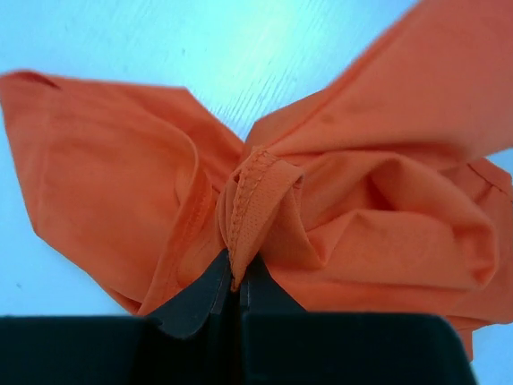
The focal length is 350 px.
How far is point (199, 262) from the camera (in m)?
0.232
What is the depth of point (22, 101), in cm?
23.6
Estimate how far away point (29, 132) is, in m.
0.237
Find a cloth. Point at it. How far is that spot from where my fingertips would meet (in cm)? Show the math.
Where the fingertips would meet: at (239, 253), depth: about 14.9 cm
Cloth: at (369, 199), depth: about 23.4 cm
Ahead = object depth - fingertip depth = 23.4 - 14.9 = 8.5 cm
Right of the fingertips: about 8.4 cm
Down from the fingertips: about -2.7 cm
Straight-line distance = sqrt(ahead^2 + right^2 + down^2) = sqrt(8.5^2 + 8.4^2 + (-2.7)^2) = 12.3 cm
